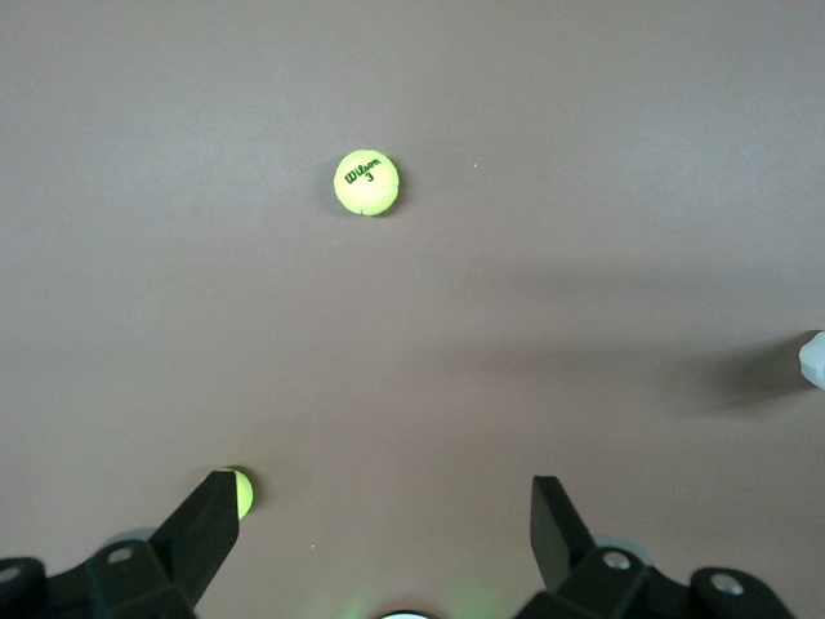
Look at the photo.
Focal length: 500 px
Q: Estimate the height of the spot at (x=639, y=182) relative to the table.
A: About 0.0 in
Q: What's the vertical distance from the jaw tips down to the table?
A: About 17.4 in
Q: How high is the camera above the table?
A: About 23.3 in
